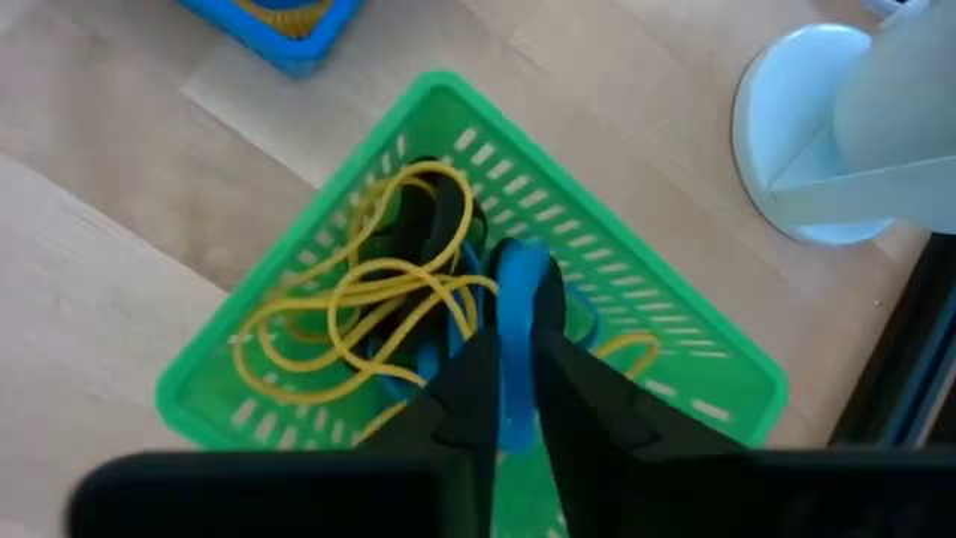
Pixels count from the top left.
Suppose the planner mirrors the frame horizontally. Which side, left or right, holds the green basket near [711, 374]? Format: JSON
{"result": "left"}

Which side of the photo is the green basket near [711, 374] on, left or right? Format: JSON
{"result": "right"}

